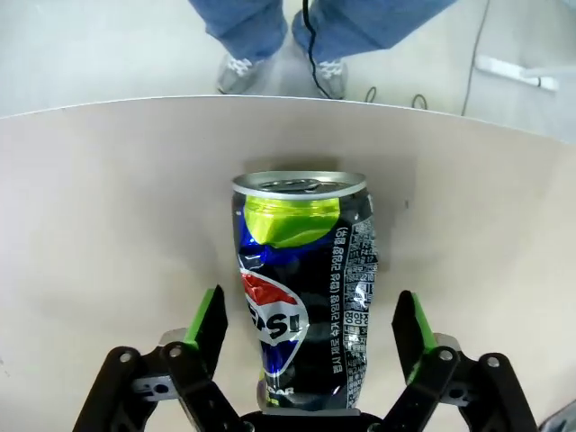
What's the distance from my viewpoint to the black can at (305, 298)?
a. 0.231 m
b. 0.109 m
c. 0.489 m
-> b
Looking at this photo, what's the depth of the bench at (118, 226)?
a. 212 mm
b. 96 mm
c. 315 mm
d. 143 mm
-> d
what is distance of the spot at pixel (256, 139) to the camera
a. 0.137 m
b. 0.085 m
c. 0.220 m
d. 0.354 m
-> a
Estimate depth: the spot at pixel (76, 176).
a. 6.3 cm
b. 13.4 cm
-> b
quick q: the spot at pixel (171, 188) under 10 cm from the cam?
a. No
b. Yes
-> a
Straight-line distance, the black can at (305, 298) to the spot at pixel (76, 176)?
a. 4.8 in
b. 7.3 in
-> a
